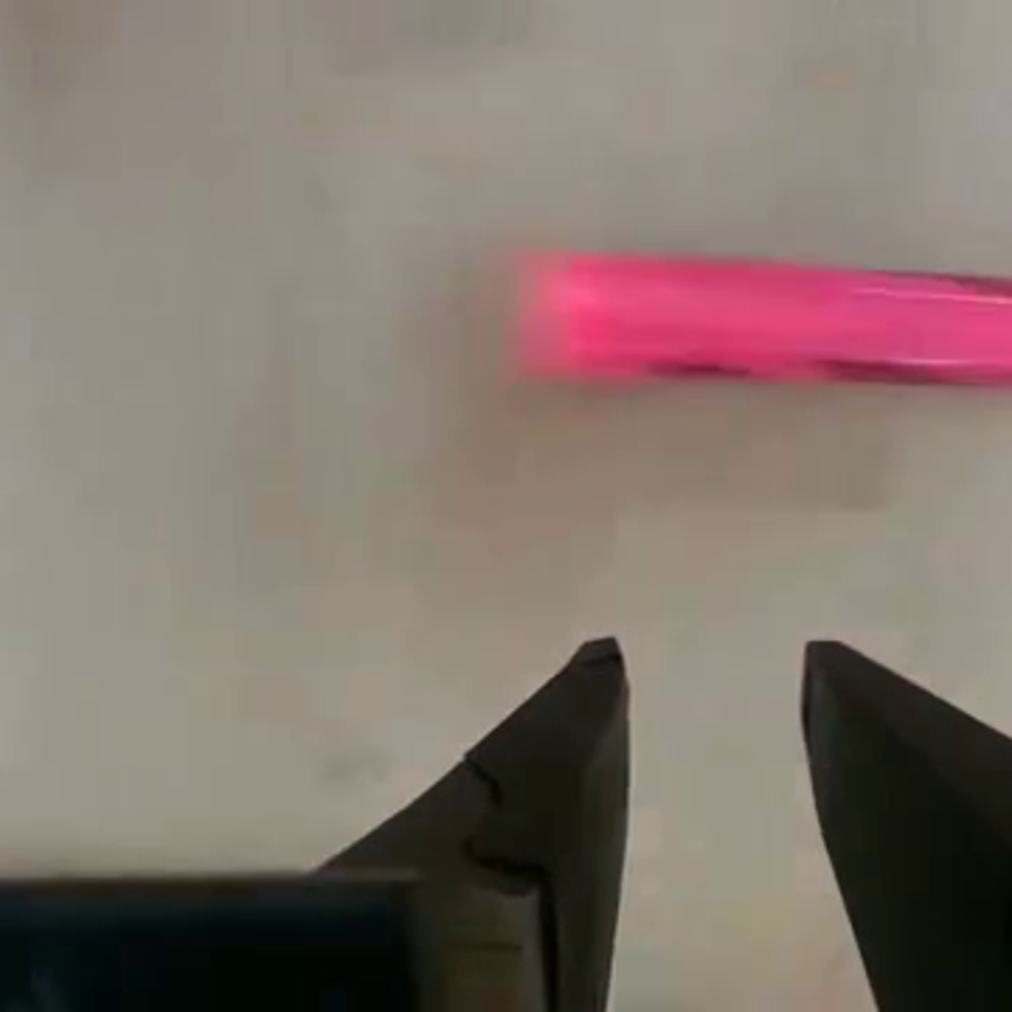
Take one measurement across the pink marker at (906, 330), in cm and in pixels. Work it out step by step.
Physical size ≈ 1.7 cm
Opposite edges: (905, 381), (909, 275)
Size in pixels = √((909 - 905)² + (381 - 275)²) = 106 px
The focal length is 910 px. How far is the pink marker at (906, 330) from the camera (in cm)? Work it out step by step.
Distance = focal length · physical size / size in pixels = 910 · 1.7 / 106 = 14.6 cm
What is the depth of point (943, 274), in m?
0.146
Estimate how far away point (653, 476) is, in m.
0.147
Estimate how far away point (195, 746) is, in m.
0.146
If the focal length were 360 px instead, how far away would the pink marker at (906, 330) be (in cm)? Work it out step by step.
Distance = focal length · physical size / size in pixels = 360 · 1.7 / 106 = 5.8 cm
